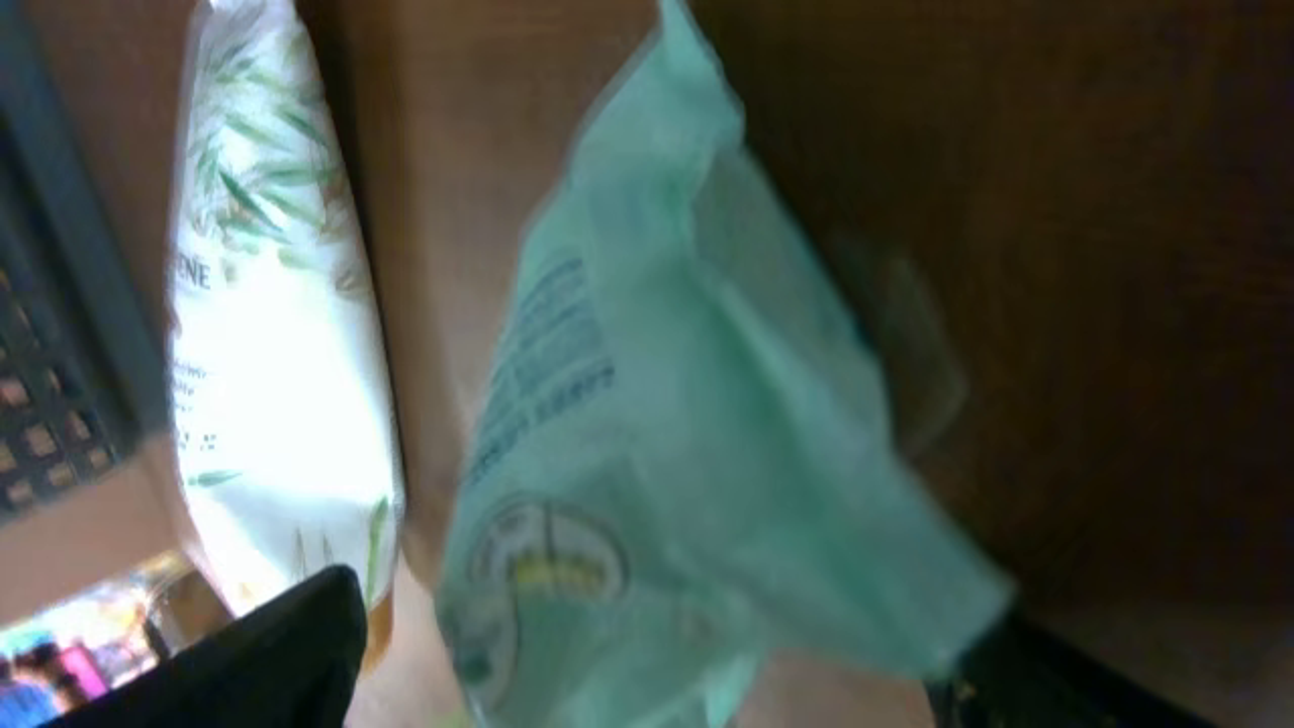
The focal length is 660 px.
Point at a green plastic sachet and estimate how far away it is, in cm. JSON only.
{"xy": [698, 528], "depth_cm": 8.0}
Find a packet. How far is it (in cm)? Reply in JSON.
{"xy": [280, 387], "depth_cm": 17.9}
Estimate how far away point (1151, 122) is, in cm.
6.4
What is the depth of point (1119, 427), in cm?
7.5
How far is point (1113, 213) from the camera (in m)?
0.068
